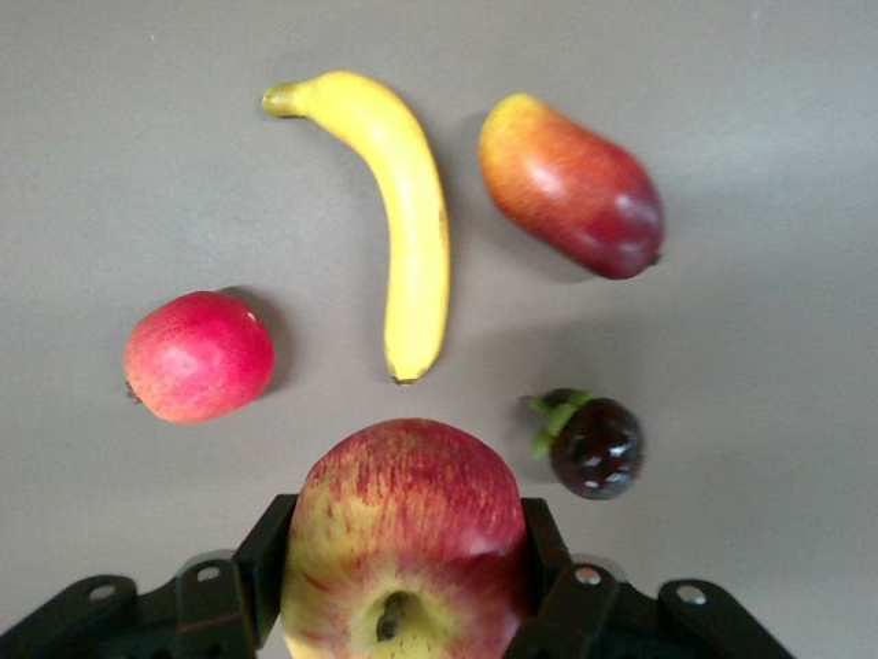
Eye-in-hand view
Width-wise, the small dark fruit at (593,435) comes in at 6.4 cm.
